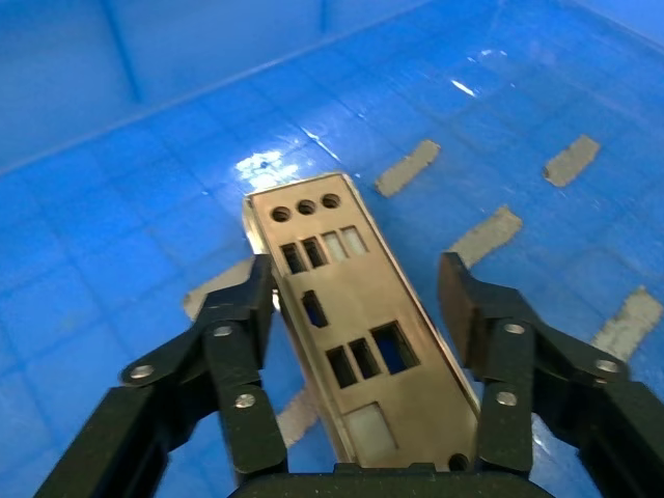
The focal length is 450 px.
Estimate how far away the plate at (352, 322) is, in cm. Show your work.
True span ≈ 4.6 cm
Edge pixels: (297, 355), (419, 301)
Span in pixels = √((419 - 297)² + (355 - 301)²) = 133 px
Depth = focal length · true span / span in pixels = 450 · 4.6 / 133 = 15.6 cm
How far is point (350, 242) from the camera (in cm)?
17.3
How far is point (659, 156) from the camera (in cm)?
22.4
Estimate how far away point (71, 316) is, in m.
0.16
